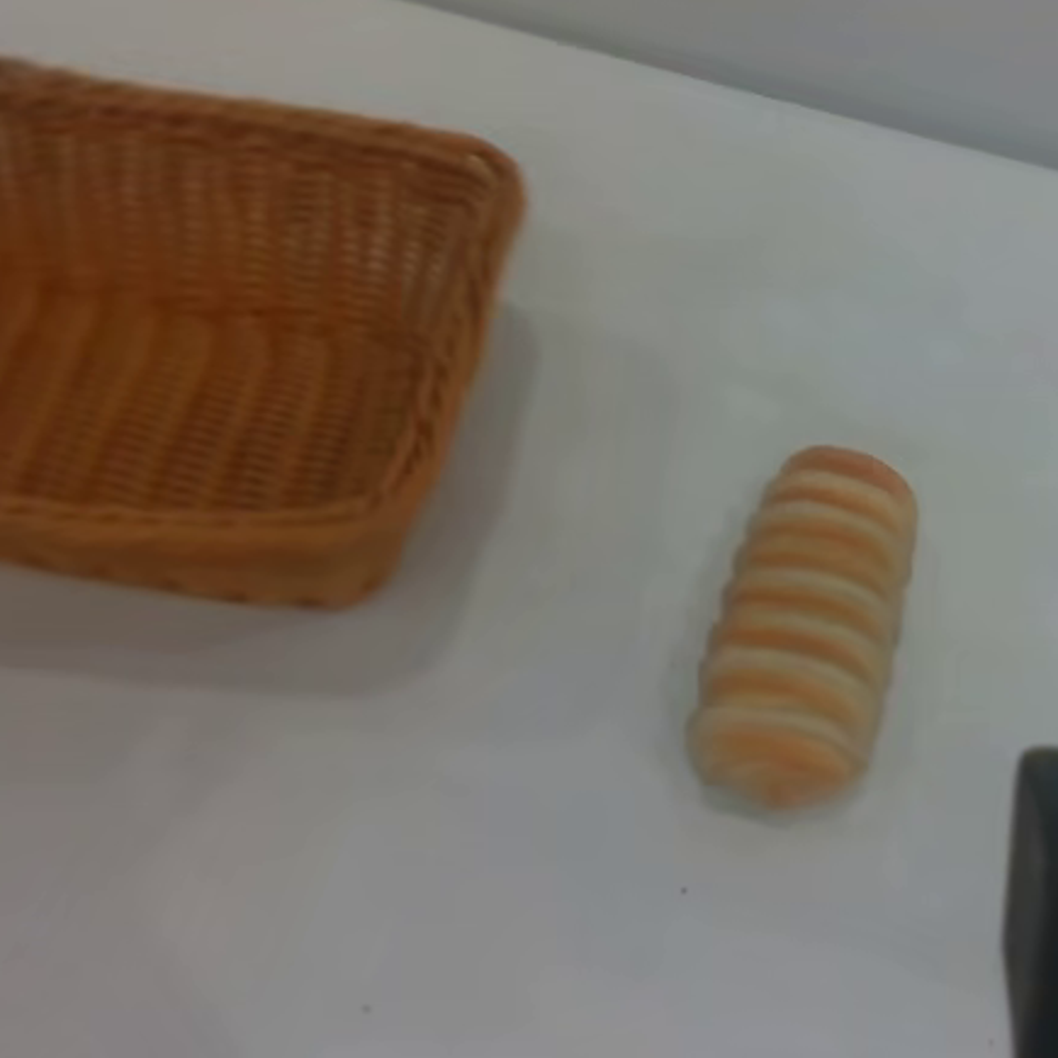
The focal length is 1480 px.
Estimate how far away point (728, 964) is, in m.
0.468
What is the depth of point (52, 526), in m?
0.452
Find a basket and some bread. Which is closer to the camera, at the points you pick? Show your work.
Basket: at (181, 329), depth ≈ 60.7 cm
Bread: at (811, 621), depth ≈ 50.6 cm
Comparison: 50.6 < 60.7
Closer to the camera: bread
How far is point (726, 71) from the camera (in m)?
0.782
